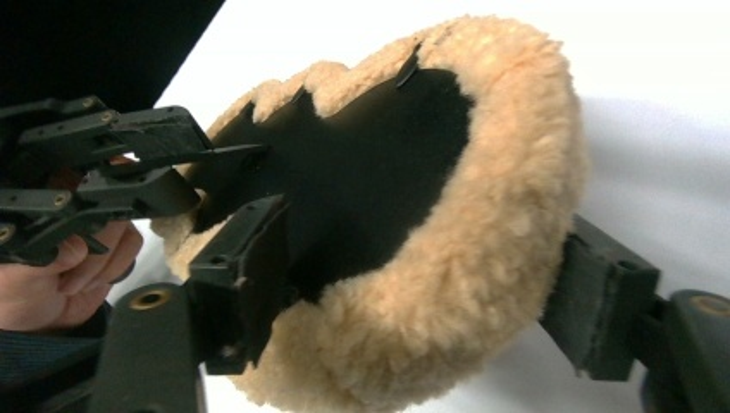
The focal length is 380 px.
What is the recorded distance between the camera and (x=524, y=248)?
0.084 m

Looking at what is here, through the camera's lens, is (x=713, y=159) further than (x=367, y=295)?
Yes

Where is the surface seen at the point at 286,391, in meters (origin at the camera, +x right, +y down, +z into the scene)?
(-0.021, 0.051, 0.102)

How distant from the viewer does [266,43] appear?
0.378 meters

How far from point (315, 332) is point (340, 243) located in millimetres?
26

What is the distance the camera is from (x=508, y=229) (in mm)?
83

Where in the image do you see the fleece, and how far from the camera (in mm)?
(482, 258), 83 mm

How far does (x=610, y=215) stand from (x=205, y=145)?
0.169 m

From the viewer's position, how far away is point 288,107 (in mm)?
173

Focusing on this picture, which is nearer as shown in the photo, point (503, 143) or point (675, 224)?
point (503, 143)

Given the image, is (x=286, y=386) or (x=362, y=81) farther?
(x=362, y=81)

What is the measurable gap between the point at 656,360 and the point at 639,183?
3.69 inches

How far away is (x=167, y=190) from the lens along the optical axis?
0.149m

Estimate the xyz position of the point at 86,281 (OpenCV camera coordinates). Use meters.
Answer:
(-0.151, 0.041, 0.202)

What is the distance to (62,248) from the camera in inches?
6.90

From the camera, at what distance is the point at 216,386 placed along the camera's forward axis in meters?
0.209

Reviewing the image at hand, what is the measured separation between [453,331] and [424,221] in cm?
2.7

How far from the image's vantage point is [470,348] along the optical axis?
0.280 ft
